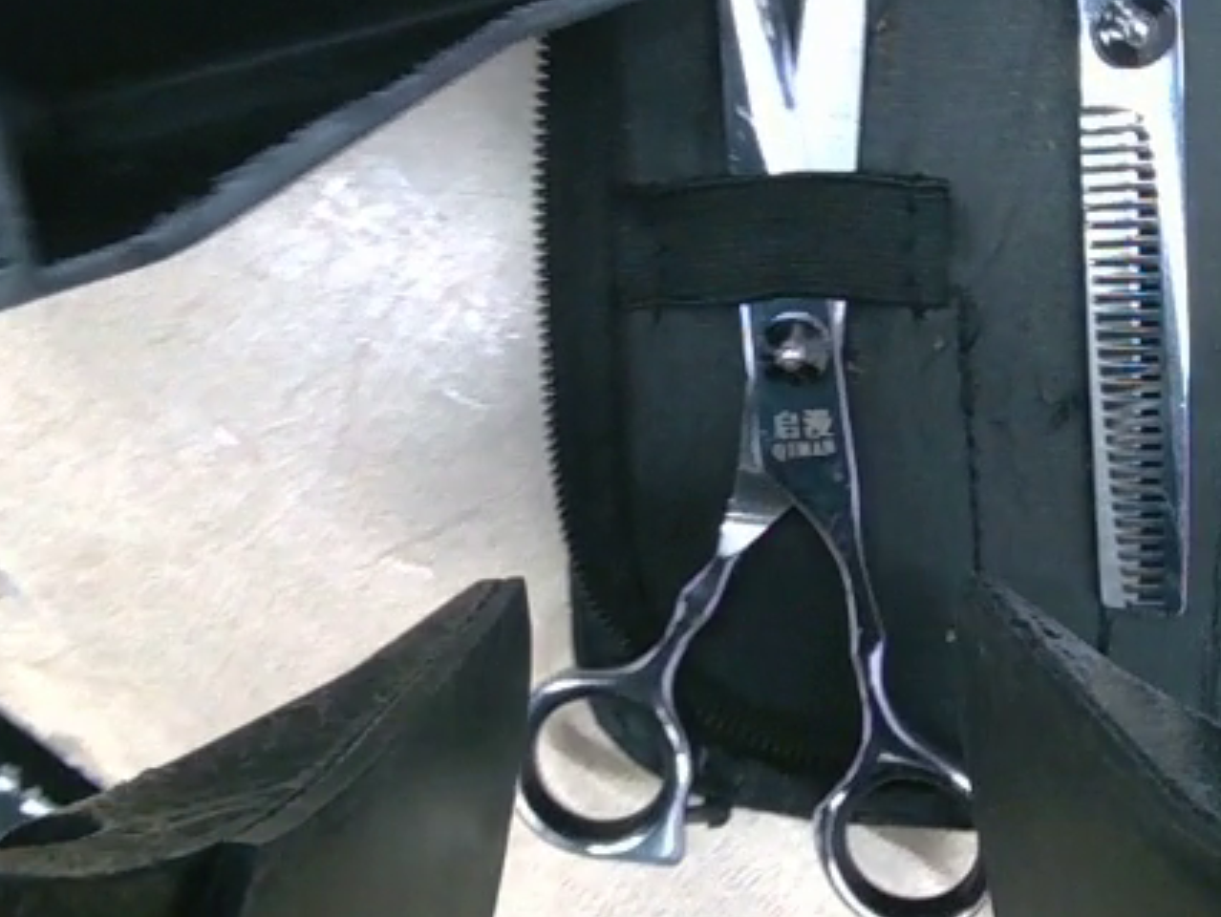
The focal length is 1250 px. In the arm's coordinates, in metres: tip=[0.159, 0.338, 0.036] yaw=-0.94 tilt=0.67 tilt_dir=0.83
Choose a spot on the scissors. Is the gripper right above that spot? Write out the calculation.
Scissors: at (798, 84)
Spot straight below the gripper: (761, 579)
Offset right in the image ~ 0.005 m
Offset up in the image ~ 0.063 m
Image right, in the arm's axes = (cos(yaw), sin(yaw)) = (cos(-0.94), sin(-0.94)) = (0.590, -0.808)
Image up, in the arm's axes = (-sin(yaw), cos(yaw)) = (0.808, 0.590)
Move = offset right * image right + offset up * image up = 0.005 * (0.590, -0.808) + 0.063 * (0.808, 0.590) = (0.054, 0.033) m
Target = tip + move = (0.159, 0.338) + (0.054, 0.033) = (0.213, 0.371) m
Length of the move = sqrt(0.054**2 + 0.033**2) = 0.063 m
Lined up (within 0.02 m)? 0.063 >= 0.02, so no
